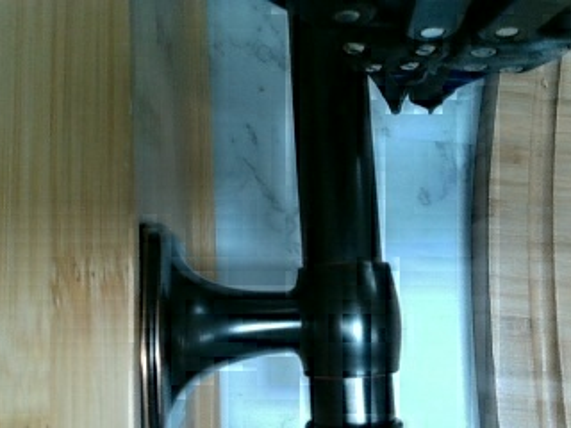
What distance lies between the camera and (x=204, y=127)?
0.714 feet

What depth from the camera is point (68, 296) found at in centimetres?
9.5

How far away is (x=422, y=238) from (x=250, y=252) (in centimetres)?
6.6

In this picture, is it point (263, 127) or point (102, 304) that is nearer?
point (102, 304)

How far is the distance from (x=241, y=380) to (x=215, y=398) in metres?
0.012

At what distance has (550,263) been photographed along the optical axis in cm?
20.3

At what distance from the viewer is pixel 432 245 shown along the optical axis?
0.694 ft

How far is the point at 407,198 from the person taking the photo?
0.704 feet

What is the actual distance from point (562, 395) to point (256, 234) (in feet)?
0.413

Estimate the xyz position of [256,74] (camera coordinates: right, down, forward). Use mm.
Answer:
(-12, -57, 223)

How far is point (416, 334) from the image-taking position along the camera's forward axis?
206 mm

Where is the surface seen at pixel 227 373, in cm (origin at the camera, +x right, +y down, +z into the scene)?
(-2.1, 5.9, 20.4)

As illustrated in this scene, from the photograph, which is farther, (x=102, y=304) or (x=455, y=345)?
(x=455, y=345)

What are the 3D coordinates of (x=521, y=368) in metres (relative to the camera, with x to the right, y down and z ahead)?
(0.086, 0.056, 0.198)

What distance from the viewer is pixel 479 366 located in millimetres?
203

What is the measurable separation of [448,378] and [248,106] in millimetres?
130

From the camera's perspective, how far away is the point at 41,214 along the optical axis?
3.84 inches

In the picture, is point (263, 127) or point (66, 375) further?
point (263, 127)

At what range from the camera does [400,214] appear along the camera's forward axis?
214 mm

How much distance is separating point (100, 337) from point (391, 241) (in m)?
0.138

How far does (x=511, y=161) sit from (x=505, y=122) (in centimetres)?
1.6
